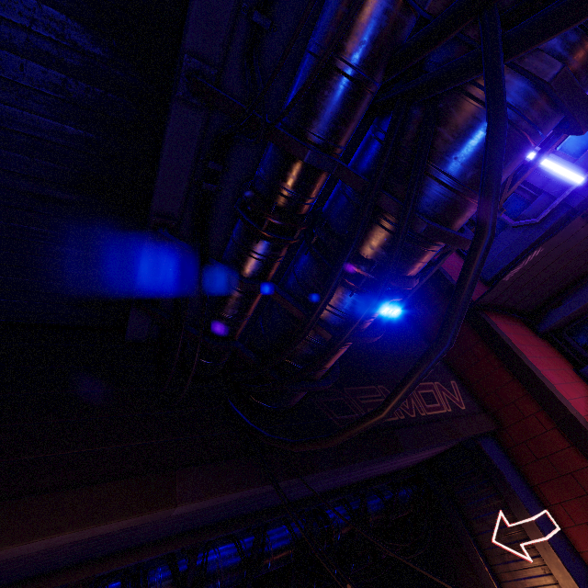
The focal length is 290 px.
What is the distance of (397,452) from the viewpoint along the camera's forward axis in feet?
21.9

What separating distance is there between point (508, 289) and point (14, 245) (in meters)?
12.9

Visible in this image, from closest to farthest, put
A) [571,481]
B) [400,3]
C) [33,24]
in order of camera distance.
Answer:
1. [400,3]
2. [33,24]
3. [571,481]

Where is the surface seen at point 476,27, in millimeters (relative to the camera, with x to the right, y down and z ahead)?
(1505, -2202, 2426)

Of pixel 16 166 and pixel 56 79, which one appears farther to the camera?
pixel 16 166

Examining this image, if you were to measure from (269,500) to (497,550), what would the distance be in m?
7.23

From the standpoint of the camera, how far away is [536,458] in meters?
8.48

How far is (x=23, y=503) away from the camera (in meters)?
3.56

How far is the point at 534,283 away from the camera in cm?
1036

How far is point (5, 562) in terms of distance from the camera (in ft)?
12.5

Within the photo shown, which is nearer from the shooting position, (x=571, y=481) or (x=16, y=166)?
(x=16, y=166)

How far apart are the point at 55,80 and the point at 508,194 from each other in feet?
34.2

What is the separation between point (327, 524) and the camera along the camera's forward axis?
8727mm

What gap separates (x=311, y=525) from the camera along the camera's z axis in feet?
26.4

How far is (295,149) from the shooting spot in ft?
10.3

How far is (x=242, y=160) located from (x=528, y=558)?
11.6 metres

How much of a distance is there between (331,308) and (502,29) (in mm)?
3244

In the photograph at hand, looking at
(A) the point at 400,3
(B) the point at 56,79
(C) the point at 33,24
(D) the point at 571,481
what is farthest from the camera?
(D) the point at 571,481

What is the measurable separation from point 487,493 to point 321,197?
33.0ft

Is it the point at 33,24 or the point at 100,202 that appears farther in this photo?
the point at 100,202

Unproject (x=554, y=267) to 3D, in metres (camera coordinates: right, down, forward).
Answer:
(8.81, -0.89, 9.95)

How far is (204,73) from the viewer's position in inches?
124

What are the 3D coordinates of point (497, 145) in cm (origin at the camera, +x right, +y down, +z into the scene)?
(142, -104, 205)
